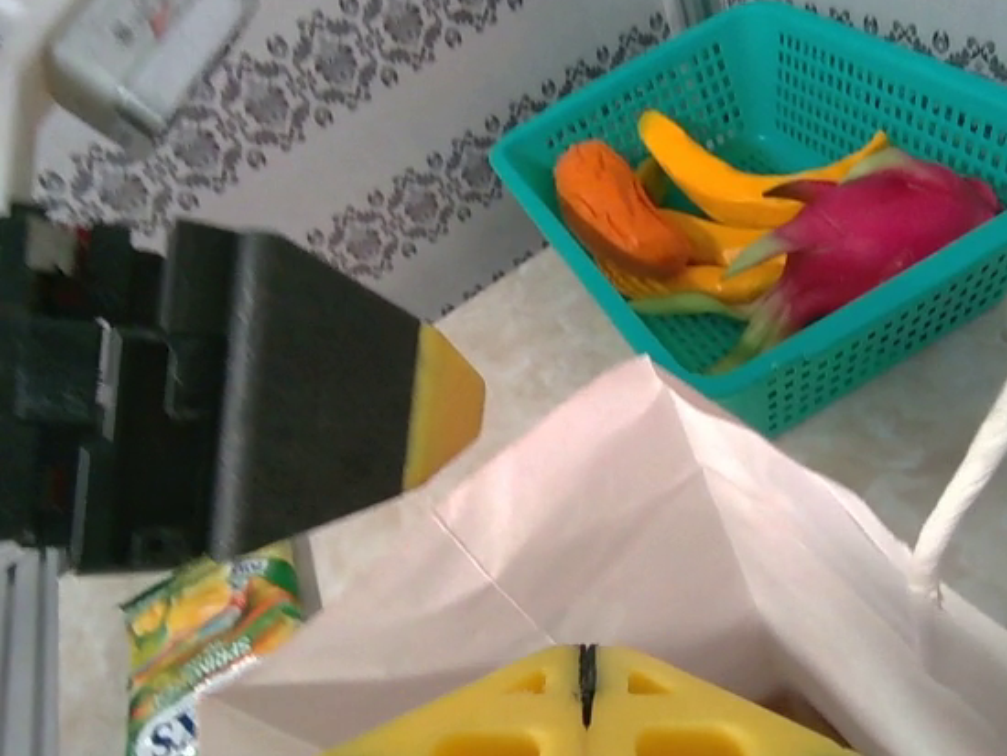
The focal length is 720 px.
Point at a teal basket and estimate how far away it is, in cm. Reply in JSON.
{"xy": [782, 88], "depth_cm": 59.1}
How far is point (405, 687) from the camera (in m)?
0.154
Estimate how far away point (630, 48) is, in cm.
64.9
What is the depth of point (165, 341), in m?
0.123
